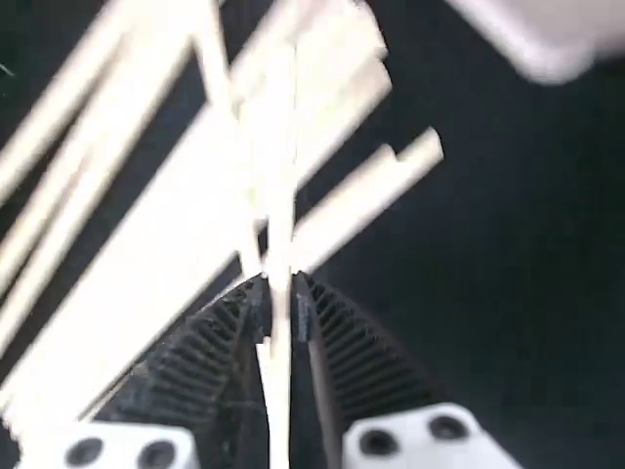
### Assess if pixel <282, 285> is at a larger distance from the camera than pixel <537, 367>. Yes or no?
no

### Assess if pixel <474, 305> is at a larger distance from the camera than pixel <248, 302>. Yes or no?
yes

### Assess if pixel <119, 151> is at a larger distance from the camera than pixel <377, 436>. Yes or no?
yes

